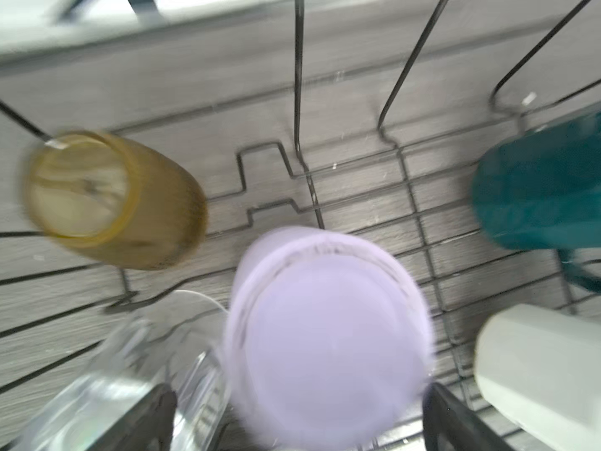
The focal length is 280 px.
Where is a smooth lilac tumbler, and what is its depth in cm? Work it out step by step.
Position in the image: (328, 338)
Endpoints: (226, 326), (432, 361)
Span in pixels = sqrt((432 - 226)**2 + (361 - 326)**2) = 209 px
True span ~ 6.2 cm
Depth = focal length * true span / span in pixels = 280 * 6.2 / 209 = 8.3 cm
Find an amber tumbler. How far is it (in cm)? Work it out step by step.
Position in the image: (110, 198)
Endpoints: (96, 259), (135, 142)
Span in pixels = sqrt((135 - 96)**2 + (259 - 142)**2) = 123 px
True span ~ 5.8 cm
Depth = focal length * true span / span in pixels = 280 * 5.8 / 123 = 13.2 cm
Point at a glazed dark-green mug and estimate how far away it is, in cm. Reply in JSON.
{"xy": [583, 184], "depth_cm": 14.8}
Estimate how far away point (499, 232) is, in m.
0.21
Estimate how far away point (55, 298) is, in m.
0.22
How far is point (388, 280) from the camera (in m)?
0.08
